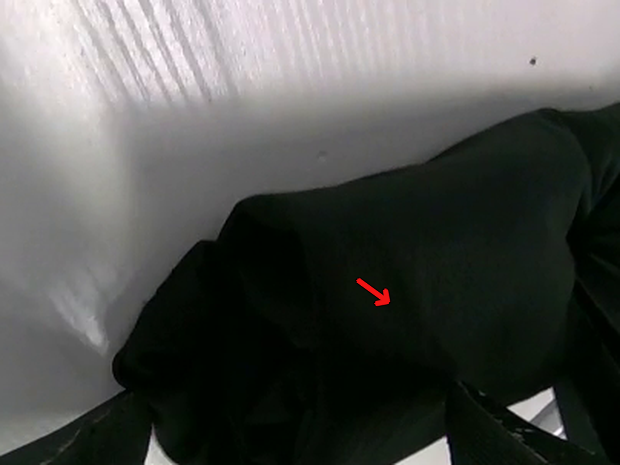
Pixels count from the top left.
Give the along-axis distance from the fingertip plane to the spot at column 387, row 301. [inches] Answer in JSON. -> {"answer_in": 0.4}
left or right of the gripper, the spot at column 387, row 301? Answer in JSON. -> {"answer": "right"}
